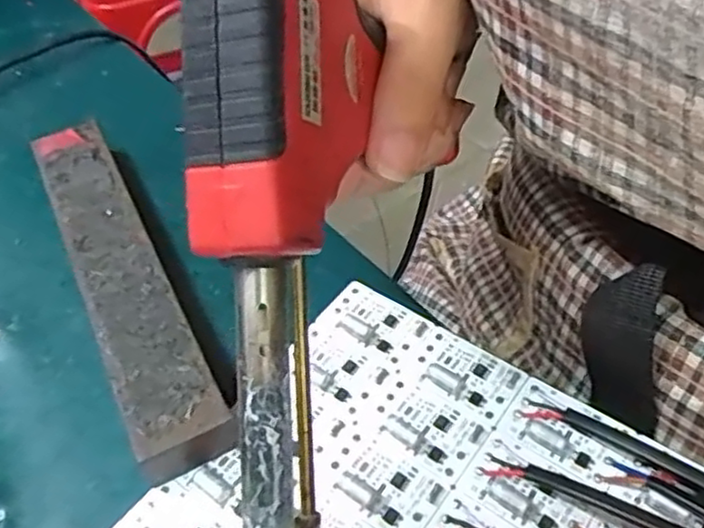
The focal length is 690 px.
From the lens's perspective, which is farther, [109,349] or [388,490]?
[109,349]

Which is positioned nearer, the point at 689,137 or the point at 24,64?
the point at 689,137

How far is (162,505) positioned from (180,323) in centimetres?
6.2

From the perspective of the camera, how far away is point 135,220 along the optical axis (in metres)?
0.29

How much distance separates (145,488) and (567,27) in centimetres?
18.8

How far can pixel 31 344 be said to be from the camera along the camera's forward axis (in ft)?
0.90

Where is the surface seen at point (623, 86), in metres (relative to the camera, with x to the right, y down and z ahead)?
(0.061, -0.040, 0.154)

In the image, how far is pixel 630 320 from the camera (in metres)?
0.21

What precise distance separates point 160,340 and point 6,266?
0.10 metres

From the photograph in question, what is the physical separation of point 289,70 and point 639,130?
0.274ft

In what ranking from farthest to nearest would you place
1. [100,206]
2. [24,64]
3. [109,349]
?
1. [24,64]
2. [100,206]
3. [109,349]

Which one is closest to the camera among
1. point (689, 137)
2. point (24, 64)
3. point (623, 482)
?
point (689, 137)

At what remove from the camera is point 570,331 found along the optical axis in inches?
9.93

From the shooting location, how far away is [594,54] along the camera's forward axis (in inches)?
6.13

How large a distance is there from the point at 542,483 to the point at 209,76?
157 millimetres

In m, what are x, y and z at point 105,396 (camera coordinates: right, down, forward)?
(-0.089, 0.048, 0.255)

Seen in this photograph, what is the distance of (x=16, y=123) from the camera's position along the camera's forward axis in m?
0.38

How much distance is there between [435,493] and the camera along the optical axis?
22.0 cm

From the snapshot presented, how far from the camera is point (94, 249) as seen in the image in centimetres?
28.1

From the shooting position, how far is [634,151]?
0.17 metres

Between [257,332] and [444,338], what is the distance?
10.8 centimetres

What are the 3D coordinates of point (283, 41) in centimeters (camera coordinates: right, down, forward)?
(-1.6, -5.2, 16.2)

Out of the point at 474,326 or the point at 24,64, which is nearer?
the point at 474,326
